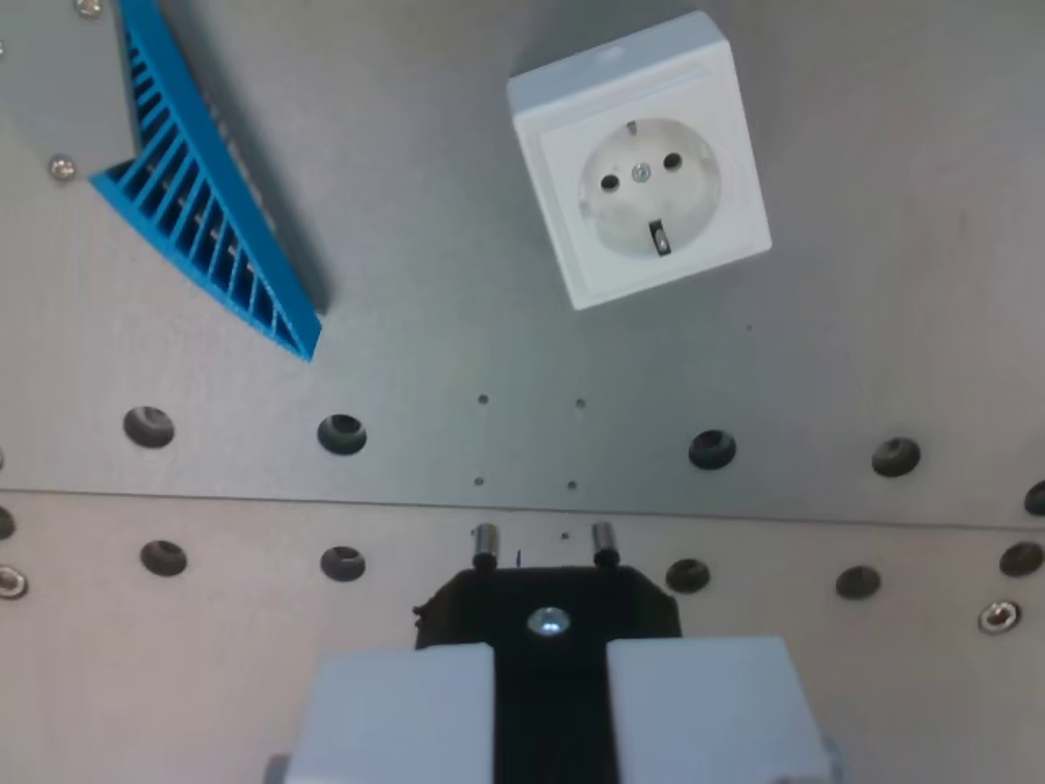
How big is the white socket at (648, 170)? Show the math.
Physical size ≈ 7.1 cm
Edge pixels: (608, 45), (682, 277)
Size in pixels = √((682 - 608)² + (277 - 45)²) = 244 px
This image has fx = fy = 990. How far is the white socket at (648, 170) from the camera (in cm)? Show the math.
Distance from the camera = focal length · physical size / size in pixels = 990 · 7.1 / 244 = 28.8 cm
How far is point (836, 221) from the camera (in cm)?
33.6
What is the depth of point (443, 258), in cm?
33.8
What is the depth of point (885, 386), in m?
0.37
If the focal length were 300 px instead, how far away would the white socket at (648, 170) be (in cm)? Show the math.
Distance from the camera = focal length · physical size / size in pixels = 300 · 7.1 / 244 = 8.7 cm
